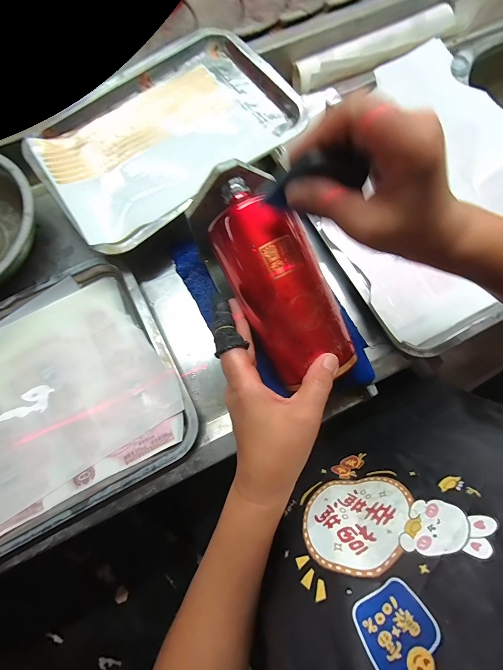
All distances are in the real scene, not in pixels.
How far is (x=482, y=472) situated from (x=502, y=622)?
0.292 ft

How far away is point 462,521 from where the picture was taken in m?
0.177

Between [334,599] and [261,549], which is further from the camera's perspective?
[261,549]

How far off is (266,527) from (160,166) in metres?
0.395

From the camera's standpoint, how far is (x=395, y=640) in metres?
0.147

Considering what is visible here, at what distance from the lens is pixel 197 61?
0.390 metres

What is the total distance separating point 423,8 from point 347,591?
0.722m

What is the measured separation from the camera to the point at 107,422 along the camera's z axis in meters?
0.325

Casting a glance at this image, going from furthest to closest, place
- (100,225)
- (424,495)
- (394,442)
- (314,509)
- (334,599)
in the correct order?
(100,225) → (394,442) → (314,509) → (424,495) → (334,599)

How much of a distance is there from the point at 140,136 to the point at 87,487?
0.415 m

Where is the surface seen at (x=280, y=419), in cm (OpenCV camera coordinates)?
(2.1, 6.2, 21.2)

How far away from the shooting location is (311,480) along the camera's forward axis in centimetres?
27.5

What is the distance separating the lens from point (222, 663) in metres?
0.203

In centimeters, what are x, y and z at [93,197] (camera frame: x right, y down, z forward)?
(-18.2, -15.8, 33.6)

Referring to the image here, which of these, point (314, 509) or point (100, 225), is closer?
point (314, 509)

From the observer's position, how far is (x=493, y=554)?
0.155m

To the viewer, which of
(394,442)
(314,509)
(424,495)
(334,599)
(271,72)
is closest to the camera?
(334,599)

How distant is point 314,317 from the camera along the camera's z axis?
0.241 meters

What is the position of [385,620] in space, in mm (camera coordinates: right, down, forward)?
(72, 153, 157)

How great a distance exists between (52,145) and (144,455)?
38.2 centimetres

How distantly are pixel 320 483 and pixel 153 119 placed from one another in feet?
1.501

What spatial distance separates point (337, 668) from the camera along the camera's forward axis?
149mm

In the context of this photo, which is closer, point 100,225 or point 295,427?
point 295,427
